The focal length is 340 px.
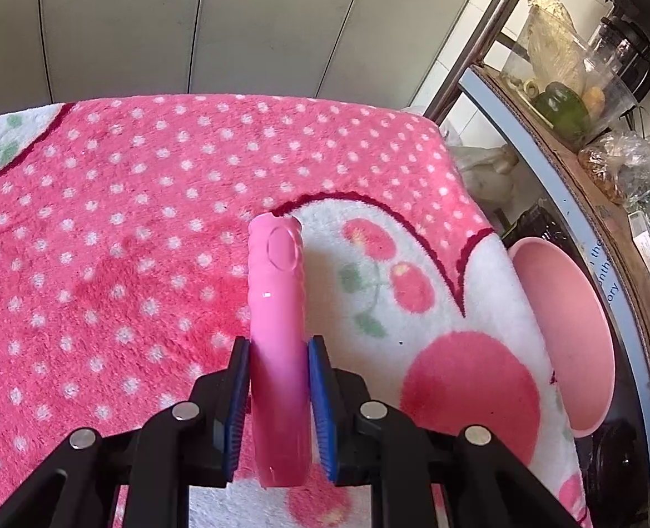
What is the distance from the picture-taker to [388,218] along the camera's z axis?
0.216 metres

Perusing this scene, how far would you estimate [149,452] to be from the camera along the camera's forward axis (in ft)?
0.195

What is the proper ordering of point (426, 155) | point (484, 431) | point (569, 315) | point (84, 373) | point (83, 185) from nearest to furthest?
point (484, 431), point (84, 373), point (83, 185), point (426, 155), point (569, 315)

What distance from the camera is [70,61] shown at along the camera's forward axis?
563 millimetres

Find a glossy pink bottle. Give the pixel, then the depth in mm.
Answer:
(278, 329), 121 mm

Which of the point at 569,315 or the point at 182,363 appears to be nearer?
the point at 182,363

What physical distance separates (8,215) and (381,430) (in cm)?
19.7

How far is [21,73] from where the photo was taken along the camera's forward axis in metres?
0.501

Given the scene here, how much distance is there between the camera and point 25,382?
0.314 ft

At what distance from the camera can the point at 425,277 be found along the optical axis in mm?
203

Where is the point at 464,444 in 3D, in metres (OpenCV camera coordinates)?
(0.034, 0.042, 0.068)

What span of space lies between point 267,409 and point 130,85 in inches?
36.82

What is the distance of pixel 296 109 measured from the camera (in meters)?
0.225

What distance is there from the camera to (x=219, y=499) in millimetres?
107

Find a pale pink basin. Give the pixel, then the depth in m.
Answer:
[567, 329], 0.377 m

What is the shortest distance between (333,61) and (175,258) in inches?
37.57

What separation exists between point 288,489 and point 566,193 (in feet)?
1.504

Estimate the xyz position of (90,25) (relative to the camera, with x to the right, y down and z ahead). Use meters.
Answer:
(-0.522, -0.565, 0.513)

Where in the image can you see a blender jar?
(628, 45)

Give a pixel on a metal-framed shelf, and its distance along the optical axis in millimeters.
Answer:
(495, 6), 378 millimeters

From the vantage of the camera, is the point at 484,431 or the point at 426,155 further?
the point at 426,155

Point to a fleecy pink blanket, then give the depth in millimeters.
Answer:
(61, 273), 125 millimeters
